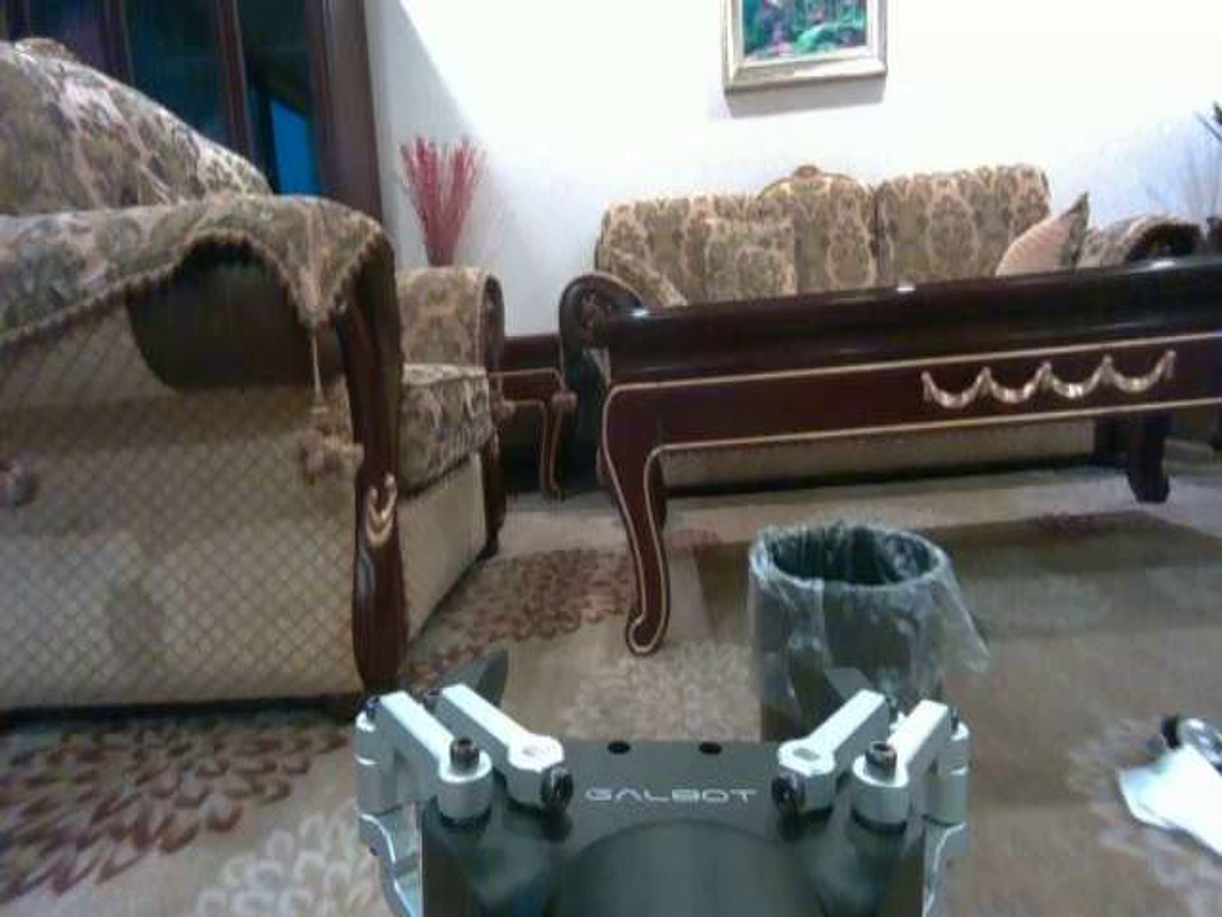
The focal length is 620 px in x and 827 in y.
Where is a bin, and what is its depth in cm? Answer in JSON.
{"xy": [850, 623], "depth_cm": 64.1}
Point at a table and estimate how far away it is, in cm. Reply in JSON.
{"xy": [898, 373], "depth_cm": 114.1}
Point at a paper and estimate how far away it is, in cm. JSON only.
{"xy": [1180, 788], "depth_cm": 72.4}
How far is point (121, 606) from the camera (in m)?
1.043
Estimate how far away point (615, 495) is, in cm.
119.6
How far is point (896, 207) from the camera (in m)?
2.763
